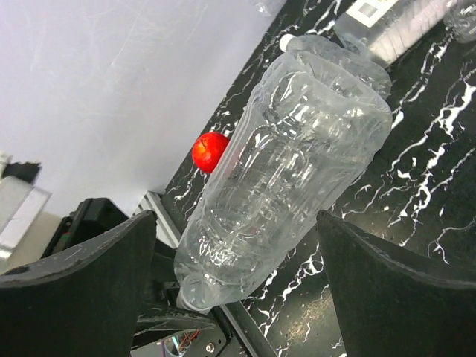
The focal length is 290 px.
(1) Before grasping the bottle near column 377, row 29, does the gripper need to go left? Answer yes or no.
Solution: No.
(2) How far laterally do the gripper fingers have to travel to be aligned with the white cap near column 285, row 40?
Solution: Right: 79 mm.
